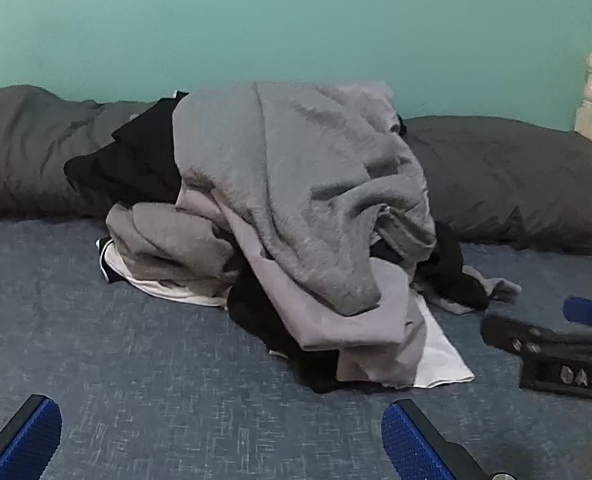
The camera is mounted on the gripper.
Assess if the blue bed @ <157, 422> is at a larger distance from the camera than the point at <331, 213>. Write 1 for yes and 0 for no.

0

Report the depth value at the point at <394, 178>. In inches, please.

21 in

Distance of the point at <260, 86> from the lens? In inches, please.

25 in

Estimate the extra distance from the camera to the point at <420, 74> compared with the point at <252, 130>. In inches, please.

16 in

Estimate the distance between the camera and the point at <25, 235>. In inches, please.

22 in

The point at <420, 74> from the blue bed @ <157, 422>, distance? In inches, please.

38 in

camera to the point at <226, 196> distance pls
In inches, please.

16 in

